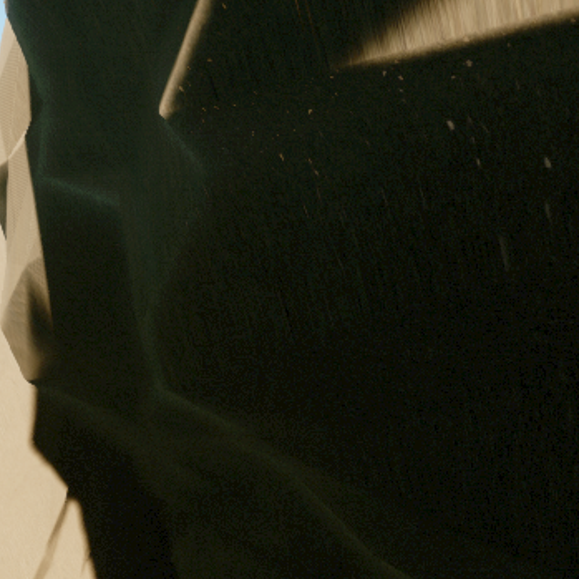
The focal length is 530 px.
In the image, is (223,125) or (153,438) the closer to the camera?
(223,125)

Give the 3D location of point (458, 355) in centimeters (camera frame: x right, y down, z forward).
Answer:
(44, 17, 145)

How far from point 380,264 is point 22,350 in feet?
17.1

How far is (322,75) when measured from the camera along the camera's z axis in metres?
1.07

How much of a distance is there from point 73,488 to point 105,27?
7.78 m

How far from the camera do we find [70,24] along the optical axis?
7.10ft

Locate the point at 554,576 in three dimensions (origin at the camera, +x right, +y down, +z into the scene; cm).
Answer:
(80, 87, 171)

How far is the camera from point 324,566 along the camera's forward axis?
4.63 m

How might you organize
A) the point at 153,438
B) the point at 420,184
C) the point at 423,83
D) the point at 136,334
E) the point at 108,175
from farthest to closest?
the point at 153,438 > the point at 136,334 > the point at 108,175 > the point at 420,184 > the point at 423,83

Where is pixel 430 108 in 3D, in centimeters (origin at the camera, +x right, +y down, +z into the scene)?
(27, -36, 105)

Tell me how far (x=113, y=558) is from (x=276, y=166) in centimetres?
910

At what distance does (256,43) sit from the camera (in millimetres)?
1124

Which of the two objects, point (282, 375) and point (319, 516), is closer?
point (282, 375)

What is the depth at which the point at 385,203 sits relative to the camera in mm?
1258

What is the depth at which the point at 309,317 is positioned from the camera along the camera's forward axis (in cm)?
161

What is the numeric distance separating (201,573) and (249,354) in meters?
5.38

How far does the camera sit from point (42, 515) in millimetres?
7372

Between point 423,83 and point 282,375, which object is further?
point 282,375

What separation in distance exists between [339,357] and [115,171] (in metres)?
1.69

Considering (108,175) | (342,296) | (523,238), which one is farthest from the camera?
(108,175)

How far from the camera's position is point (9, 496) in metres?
7.23

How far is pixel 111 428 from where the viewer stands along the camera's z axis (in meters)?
7.48

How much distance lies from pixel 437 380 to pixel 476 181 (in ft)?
2.26
